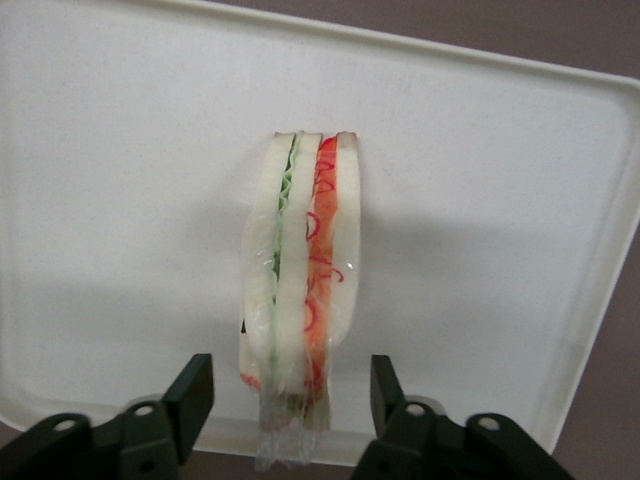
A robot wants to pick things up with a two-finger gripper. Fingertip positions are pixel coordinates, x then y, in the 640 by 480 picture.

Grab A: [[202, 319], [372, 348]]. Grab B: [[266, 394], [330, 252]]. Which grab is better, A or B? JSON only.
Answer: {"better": "A", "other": "finger_hits_object"}

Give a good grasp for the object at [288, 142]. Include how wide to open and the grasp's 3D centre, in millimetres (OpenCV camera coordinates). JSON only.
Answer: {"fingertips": [[212, 330], [380, 324]], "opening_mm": 74, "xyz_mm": [-11, 36, 171]}

